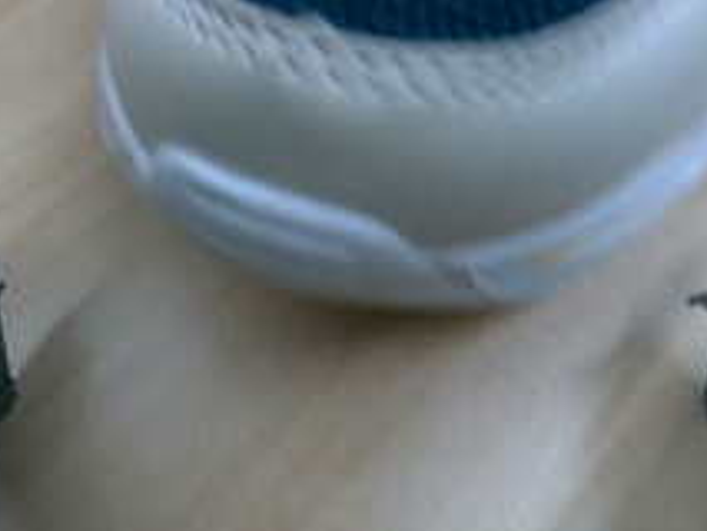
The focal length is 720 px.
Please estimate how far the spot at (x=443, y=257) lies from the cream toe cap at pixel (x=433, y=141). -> around 1.5 cm
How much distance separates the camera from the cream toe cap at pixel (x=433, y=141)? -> around 8.3 cm
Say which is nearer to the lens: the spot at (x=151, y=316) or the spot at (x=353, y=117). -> the spot at (x=353, y=117)
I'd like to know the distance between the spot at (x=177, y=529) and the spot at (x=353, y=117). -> around 5.8 cm
